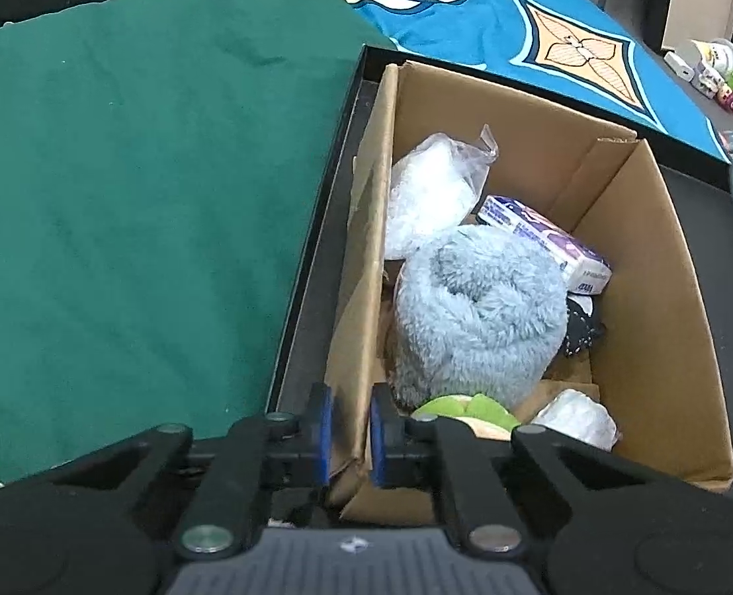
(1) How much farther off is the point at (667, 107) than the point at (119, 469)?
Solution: 38.4 cm
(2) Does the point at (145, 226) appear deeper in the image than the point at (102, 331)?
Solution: yes
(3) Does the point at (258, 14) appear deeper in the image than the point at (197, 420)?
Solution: yes
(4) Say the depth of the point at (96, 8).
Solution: 36.1 cm
